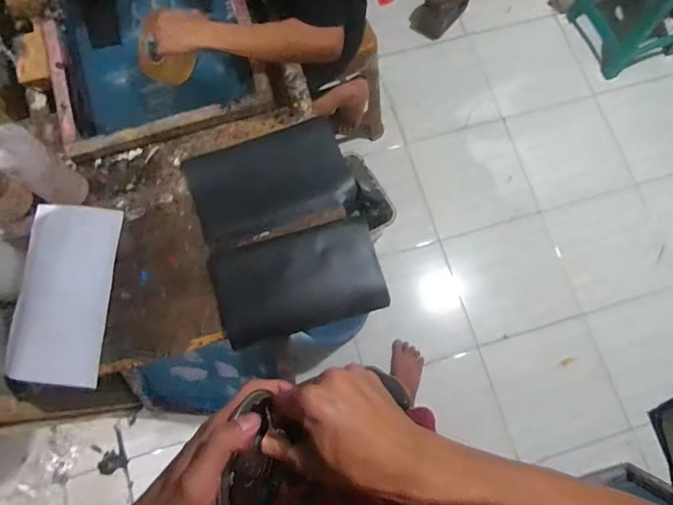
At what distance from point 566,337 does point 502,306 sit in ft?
0.786

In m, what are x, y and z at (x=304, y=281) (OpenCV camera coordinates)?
(-0.063, 0.061, 0.951)

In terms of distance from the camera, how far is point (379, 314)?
159.5 centimetres

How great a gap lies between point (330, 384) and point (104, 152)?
36.06 inches

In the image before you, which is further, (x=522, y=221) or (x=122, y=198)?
(x=522, y=221)

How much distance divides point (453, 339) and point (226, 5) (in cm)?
121.1

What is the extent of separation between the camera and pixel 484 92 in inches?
71.33

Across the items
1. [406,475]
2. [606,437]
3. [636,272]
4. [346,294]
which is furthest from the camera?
[636,272]

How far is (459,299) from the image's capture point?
1613 millimetres

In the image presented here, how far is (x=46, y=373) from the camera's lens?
0.869 m

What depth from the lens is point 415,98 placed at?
6.271 feet

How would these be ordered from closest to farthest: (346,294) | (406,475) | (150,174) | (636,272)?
1. (406,475)
2. (346,294)
3. (150,174)
4. (636,272)

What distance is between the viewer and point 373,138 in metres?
1.734

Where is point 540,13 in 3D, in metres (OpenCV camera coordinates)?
(0.861, -1.006, 1.914)

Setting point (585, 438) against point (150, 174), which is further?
point (585, 438)

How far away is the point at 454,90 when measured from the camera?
184.3 centimetres

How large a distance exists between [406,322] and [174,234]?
0.885 metres

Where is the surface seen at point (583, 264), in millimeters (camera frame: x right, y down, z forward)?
(995, 48, 1798)

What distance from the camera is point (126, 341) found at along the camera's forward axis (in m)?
0.946

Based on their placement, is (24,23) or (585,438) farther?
(585,438)

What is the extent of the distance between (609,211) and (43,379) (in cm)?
191.2

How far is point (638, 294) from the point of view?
1661 millimetres

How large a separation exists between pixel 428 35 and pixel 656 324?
1427 mm
